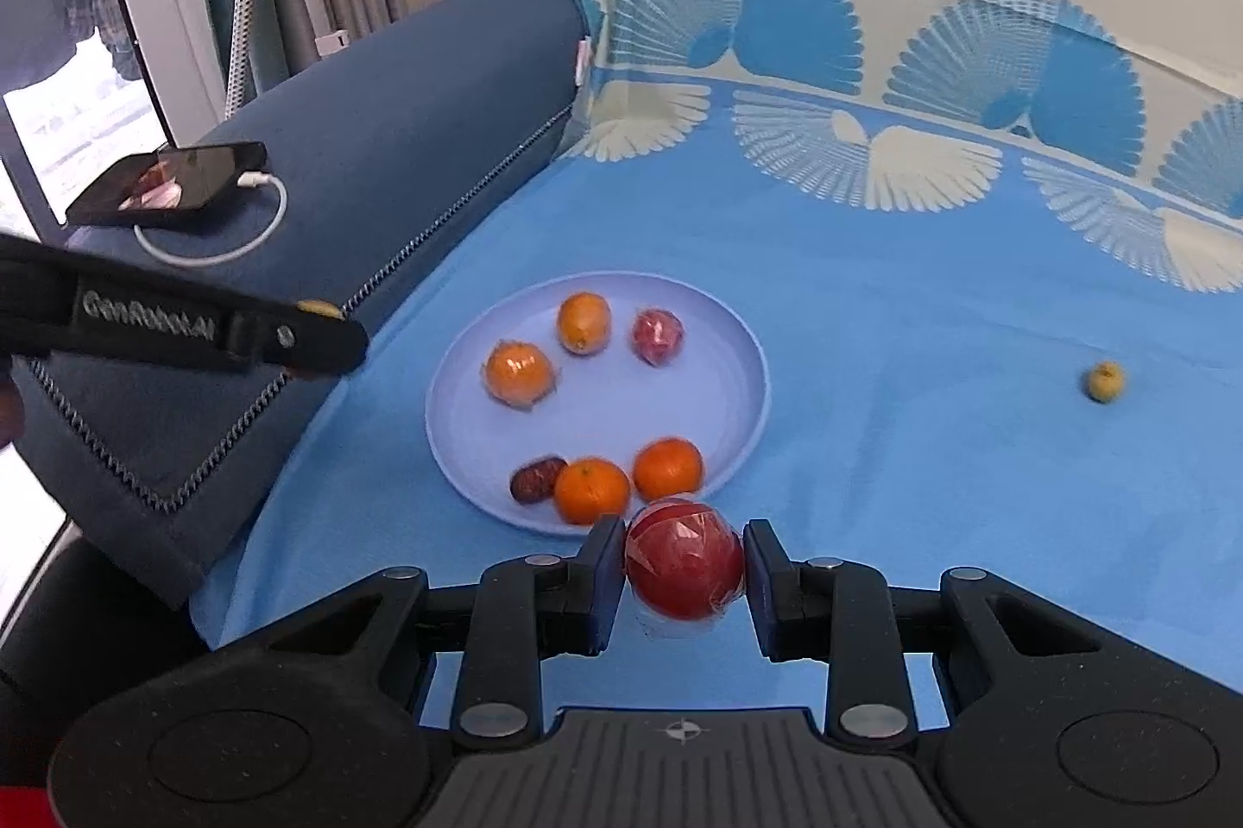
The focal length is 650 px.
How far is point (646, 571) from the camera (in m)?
0.131
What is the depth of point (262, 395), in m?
0.334
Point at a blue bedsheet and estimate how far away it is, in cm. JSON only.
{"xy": [950, 408], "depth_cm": 37.7}
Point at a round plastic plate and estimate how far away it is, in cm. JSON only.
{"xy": [735, 356], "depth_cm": 39.5}
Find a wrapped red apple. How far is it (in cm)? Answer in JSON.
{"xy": [683, 559], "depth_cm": 12.9}
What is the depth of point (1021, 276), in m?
0.458
